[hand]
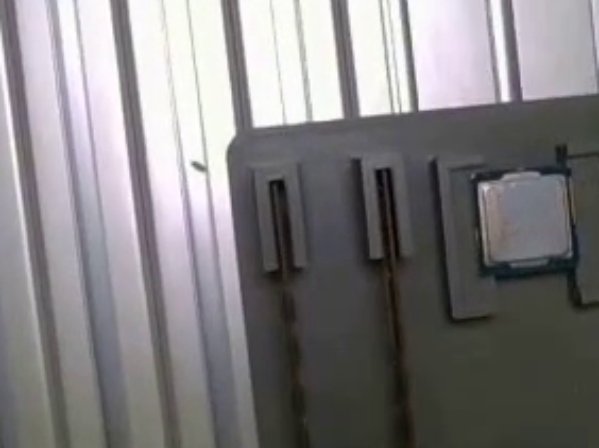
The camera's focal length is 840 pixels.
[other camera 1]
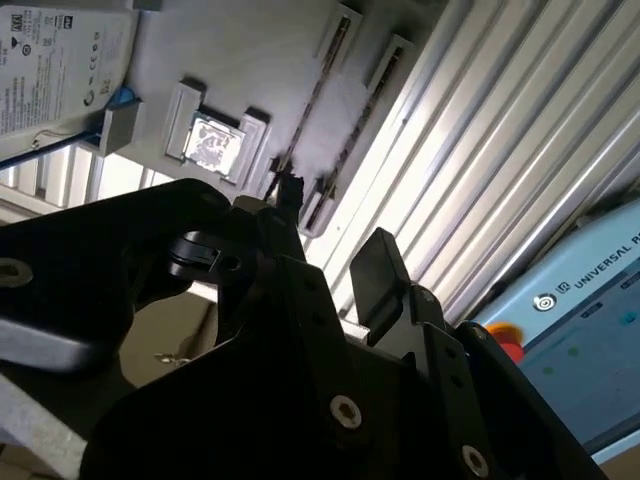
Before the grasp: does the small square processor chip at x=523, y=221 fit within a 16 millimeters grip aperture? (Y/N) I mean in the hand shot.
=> N
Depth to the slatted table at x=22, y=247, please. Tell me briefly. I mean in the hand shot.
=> The depth is 304 millimeters.
